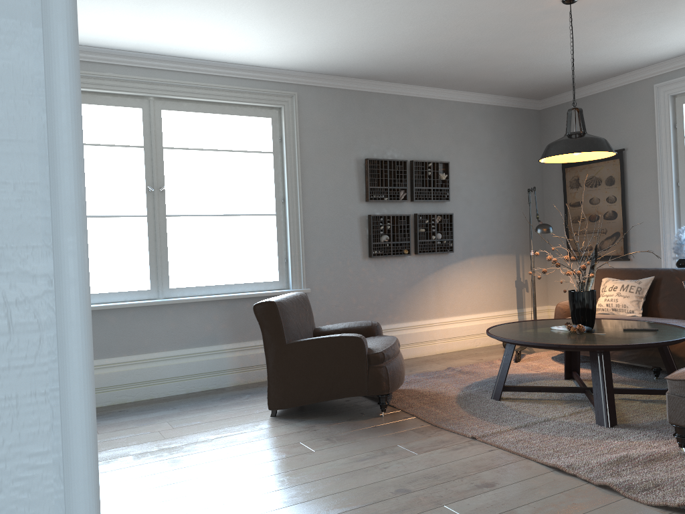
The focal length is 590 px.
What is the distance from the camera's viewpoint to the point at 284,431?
3.68 metres

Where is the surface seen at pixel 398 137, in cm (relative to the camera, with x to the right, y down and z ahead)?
(56, -116, 597)

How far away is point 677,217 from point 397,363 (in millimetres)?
3391

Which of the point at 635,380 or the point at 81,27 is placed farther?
the point at 635,380

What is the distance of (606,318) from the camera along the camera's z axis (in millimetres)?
4560

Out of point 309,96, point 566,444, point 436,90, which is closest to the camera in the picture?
point 566,444

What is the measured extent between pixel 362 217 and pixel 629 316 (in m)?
2.52

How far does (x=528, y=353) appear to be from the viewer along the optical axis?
5896mm

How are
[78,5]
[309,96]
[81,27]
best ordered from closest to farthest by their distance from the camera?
[78,5], [81,27], [309,96]

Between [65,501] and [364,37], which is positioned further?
[364,37]

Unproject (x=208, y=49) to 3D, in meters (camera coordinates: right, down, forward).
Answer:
(-1.06, -1.61, 4.69)

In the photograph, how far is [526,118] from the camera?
22.5 ft

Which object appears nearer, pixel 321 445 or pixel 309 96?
pixel 321 445

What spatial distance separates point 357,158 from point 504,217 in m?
1.97

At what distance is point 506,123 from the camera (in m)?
6.70

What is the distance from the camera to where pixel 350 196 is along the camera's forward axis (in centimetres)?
568

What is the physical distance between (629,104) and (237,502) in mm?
5391

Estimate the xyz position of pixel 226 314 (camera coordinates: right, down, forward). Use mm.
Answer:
(-990, 521, 5062)

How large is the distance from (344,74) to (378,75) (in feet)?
1.10

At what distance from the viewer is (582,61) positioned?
17.8ft

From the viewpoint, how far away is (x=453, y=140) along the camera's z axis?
6316mm

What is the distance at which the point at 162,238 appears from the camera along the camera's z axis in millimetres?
4851

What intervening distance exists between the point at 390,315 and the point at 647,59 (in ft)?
11.1
